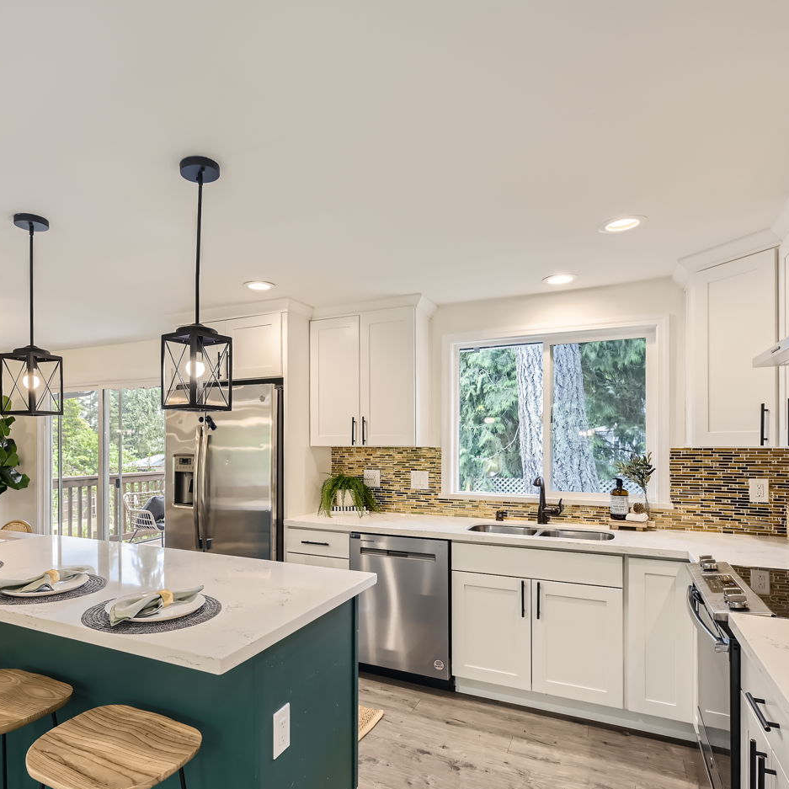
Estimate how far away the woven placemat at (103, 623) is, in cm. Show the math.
Edges: (81, 620), (222, 608)
Actual size: about 38.0 cm
Apparent size = sqrt((222 - 81)^2 + (620 - 608)^2) = 142 px
Focal length: about 570 px
Distance from the camera = focal length * actual size / apparent size = 570 * 38.0 / 142 = 152.5 cm
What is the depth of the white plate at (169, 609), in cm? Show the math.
Edges: (129, 621), (209, 598)
Actual size: about 23.1 cm
Apparent size = sqrt((209 - 129)^2 + (621 - 598)^2) = 83 px
Distance from the camera = focal length * actual size / apparent size = 570 * 23.1 / 83 = 158.6 cm
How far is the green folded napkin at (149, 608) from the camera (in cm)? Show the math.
Edges: (106, 613), (205, 599)
Actual size: about 27.7 cm
Apparent size = sqrt((205 - 106)^2 + (613 - 599)^2) = 100 px
Distance from the camera = focal length * actual size / apparent size = 570 * 27.7 / 100 = 157.9 cm
